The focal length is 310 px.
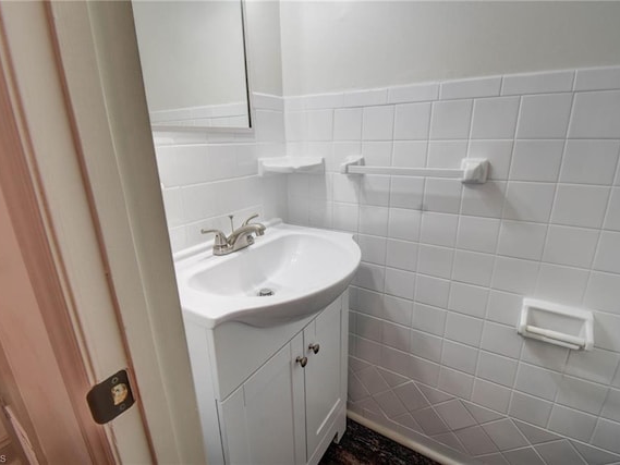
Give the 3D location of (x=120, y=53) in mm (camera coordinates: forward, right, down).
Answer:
(308, -189, -178)

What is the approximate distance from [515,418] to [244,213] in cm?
122

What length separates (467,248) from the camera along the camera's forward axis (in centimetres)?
103

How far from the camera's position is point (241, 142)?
1.14 m

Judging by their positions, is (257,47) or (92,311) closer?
(92,311)

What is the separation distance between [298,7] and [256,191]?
70 centimetres

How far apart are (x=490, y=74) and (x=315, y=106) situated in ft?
1.92

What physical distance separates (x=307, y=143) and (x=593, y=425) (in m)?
1.34

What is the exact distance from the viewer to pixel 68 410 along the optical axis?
1.21 feet

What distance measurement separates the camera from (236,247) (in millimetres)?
1062

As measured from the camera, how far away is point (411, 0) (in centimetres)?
95

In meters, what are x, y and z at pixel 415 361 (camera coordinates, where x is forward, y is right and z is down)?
(1.23, 0.42, 0.51)

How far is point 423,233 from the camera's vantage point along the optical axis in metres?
1.09

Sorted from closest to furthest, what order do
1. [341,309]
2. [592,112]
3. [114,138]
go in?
[114,138], [592,112], [341,309]

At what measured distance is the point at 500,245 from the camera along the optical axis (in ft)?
3.20

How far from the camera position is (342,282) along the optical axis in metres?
0.84

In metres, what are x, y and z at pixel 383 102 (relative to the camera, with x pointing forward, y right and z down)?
(1.06, 0.25, -0.44)

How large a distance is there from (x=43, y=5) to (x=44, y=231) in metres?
0.19

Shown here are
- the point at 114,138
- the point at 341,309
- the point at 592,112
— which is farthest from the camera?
the point at 341,309

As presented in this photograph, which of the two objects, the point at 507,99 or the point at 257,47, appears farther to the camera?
the point at 257,47

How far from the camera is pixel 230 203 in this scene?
1146 mm

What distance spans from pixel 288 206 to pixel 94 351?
110cm

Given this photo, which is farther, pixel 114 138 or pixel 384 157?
pixel 384 157
